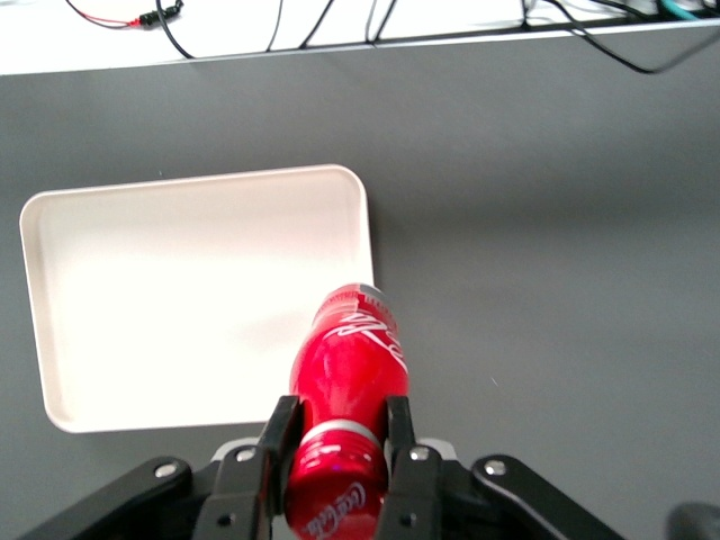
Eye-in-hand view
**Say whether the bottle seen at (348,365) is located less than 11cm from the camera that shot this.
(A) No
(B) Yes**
A

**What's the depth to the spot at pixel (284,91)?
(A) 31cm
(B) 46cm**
B

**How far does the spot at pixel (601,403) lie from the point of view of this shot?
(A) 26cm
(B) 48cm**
B

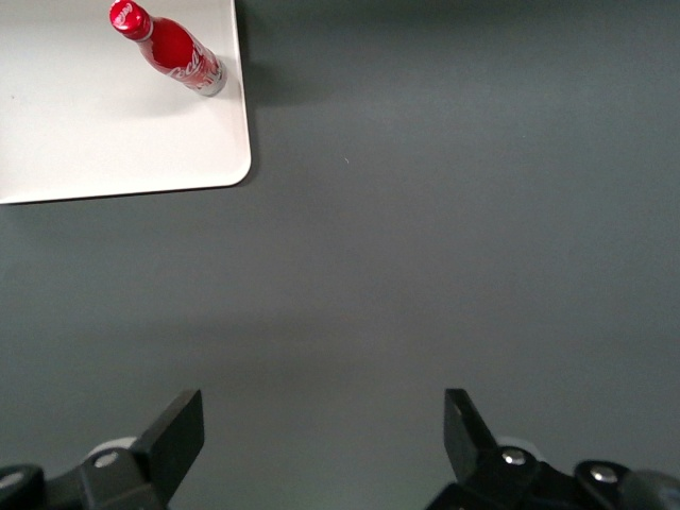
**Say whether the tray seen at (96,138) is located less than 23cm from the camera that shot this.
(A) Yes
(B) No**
B

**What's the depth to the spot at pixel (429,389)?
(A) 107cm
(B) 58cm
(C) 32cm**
B

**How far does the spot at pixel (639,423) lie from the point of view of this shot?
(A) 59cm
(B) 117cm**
A

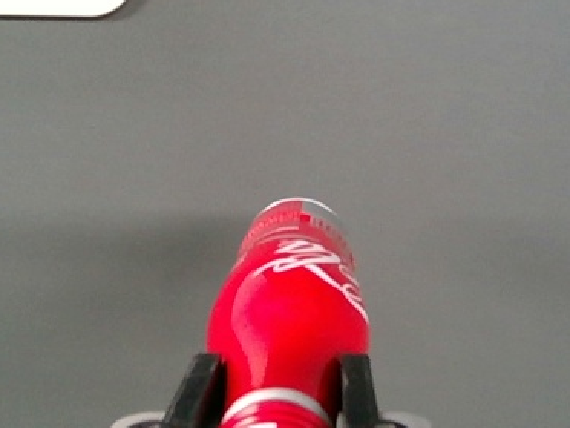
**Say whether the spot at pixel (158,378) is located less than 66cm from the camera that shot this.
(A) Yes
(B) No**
A

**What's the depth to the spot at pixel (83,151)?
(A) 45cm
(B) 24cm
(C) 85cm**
A

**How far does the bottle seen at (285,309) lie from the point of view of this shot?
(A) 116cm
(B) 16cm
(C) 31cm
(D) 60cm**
B

